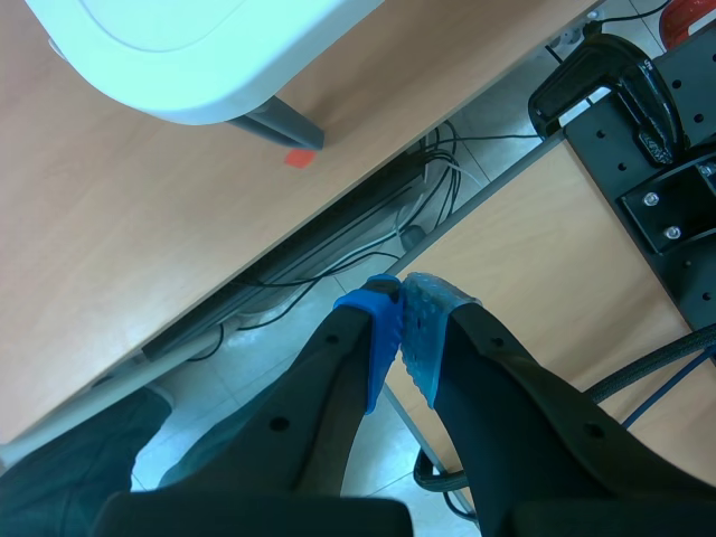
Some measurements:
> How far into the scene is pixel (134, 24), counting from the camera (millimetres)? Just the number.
168
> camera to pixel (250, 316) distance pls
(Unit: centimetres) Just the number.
123.9
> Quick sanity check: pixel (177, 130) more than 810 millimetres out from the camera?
no
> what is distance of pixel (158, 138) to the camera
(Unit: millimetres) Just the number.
418
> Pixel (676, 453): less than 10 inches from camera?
no
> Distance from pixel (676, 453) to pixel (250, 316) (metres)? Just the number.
1.046
